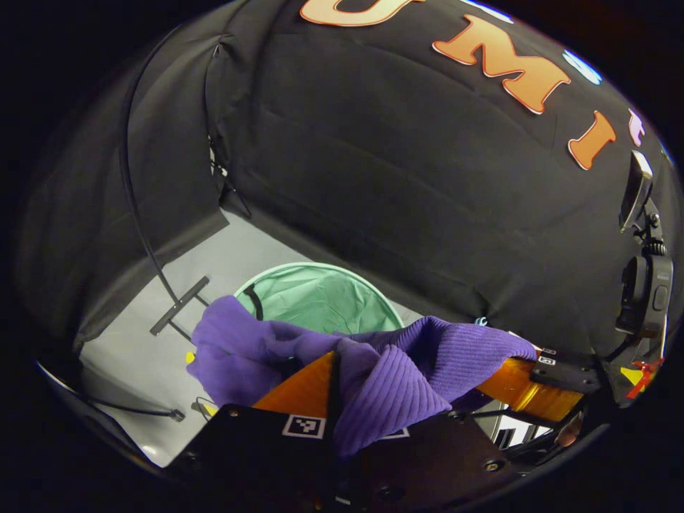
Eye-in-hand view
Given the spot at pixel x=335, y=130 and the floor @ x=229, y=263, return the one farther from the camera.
floor @ x=229, y=263

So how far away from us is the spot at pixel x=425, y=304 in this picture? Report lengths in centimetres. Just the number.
94.5

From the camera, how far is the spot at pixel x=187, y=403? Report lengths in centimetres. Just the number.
41.3

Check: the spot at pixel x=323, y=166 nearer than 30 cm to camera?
no

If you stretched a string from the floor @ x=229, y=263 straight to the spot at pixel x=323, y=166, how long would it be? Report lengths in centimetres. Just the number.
47.4

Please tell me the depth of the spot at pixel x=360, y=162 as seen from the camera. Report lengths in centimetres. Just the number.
60.3

